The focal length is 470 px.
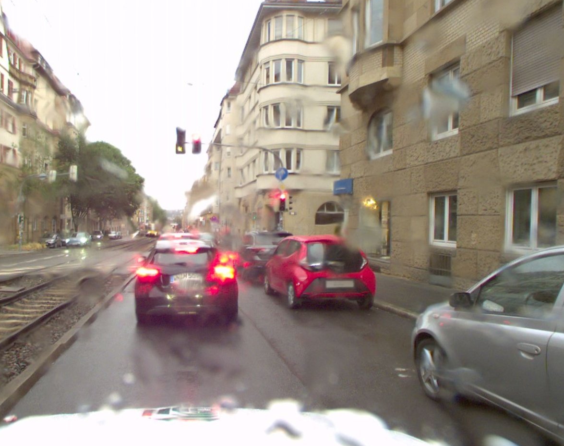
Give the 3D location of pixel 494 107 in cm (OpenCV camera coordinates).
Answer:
(428, -241, 1130)

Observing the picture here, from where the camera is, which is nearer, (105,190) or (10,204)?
(10,204)

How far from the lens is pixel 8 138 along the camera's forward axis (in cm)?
3986

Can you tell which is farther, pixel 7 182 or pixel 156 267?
pixel 7 182

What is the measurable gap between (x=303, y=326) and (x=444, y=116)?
25.8ft

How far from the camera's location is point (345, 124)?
20.0m

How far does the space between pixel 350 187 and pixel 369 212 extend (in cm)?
131

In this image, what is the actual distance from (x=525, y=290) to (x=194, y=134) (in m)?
19.1

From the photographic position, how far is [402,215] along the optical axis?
15.2 m

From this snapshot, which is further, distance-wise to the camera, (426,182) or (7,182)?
(7,182)

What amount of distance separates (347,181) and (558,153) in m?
9.81

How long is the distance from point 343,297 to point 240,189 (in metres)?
39.5

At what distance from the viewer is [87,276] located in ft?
51.0

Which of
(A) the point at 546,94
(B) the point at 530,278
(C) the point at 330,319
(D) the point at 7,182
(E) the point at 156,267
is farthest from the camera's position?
(D) the point at 7,182

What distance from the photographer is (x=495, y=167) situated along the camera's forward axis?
37.0 ft

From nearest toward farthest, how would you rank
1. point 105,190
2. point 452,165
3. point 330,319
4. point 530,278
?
point 530,278
point 330,319
point 452,165
point 105,190

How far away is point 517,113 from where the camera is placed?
10983mm

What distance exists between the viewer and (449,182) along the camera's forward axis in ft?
42.3

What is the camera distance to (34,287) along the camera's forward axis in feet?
37.4

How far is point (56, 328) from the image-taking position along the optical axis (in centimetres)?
698

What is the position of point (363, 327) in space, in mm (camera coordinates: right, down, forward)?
(1376, 1920, 9257)

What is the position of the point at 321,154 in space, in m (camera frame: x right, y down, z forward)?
(2.45, -4.90, 36.00)

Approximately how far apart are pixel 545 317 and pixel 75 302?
9.20 metres
